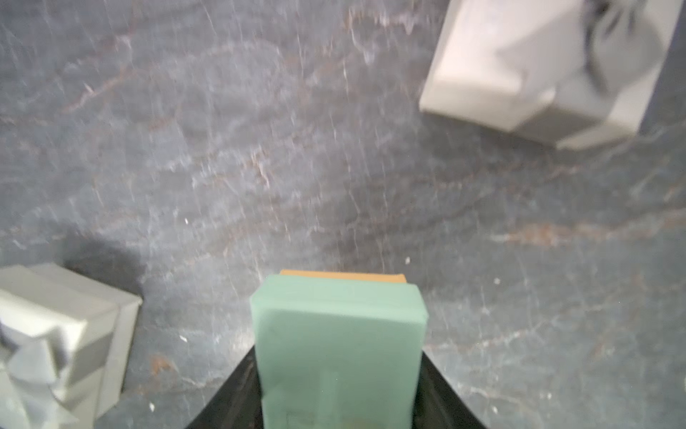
Distance from camera to pixel [195, 295]: does it exceed 0.36 metres? Answer yes or no.
No.
How far away from the viewer does pixel [362, 116] sit?
0.133 metres.
Would you say pixel [201, 286] or pixel [584, 124] is farther from the camera?
Pixel [201, 286].
Out of pixel [118, 286] and pixel [478, 77], which is closer in?
Pixel [478, 77].
Where along the depth axis is pixel [258, 324], counting from the camera?
0.073 metres.
Estimate the true distance between pixel [195, 295] and pixel [201, 286].
0.007 metres.
